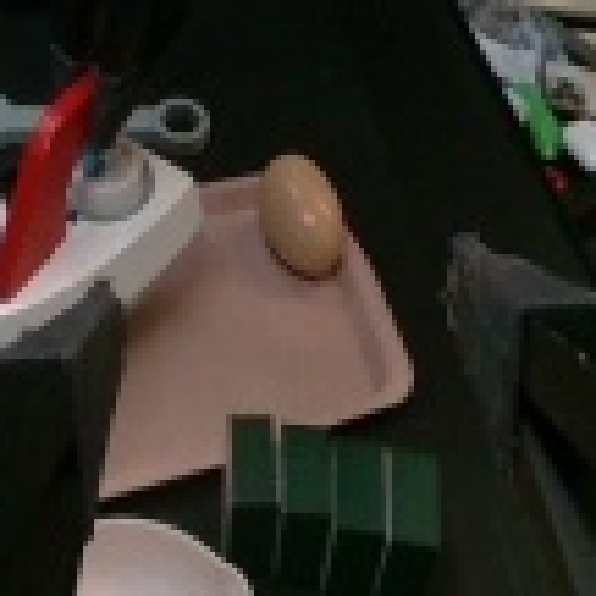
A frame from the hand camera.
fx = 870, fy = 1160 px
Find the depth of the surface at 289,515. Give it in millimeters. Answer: The distance between the lens and the surface at 289,515 is 354 mm.
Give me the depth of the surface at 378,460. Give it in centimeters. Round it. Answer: Along the camera's viewing axis, the surface at 378,460 is 37 cm out.
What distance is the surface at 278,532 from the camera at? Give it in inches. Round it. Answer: The surface at 278,532 has a depth from the camera of 14 in.
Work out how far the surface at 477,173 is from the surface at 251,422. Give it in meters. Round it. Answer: Measured point to point, the surface at 477,173 and the surface at 251,422 are 0.25 m apart.
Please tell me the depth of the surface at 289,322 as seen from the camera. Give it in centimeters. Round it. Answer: The camera sees the surface at 289,322 at a depth of 46 cm.
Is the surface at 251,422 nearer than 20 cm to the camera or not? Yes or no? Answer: no
